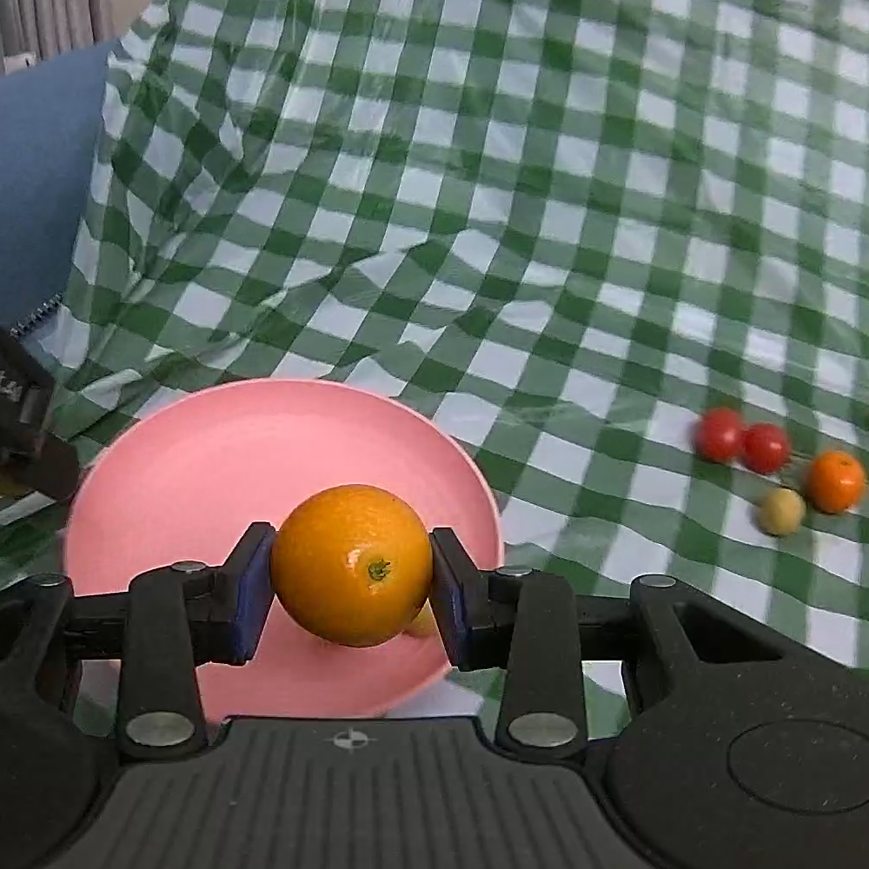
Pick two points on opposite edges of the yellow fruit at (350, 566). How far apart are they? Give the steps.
Physical span ≈ 3.2 cm
Opposite edges: (296, 621), (410, 508)
Span in the image = √((410 - 296)² + (621 - 508)²) = 161 px
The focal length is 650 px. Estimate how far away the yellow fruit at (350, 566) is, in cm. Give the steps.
Distance from the camera = focal length · physical span / span in the image = 650 · 3.2 / 161 = 12.9 cm
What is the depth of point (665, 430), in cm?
37.2
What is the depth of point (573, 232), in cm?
50.0
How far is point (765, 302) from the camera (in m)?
0.429
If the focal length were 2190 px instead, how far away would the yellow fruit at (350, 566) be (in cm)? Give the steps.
Distance from the camera = focal length · physical span / span in the image = 2190 · 3.2 / 161 = 43.5 cm
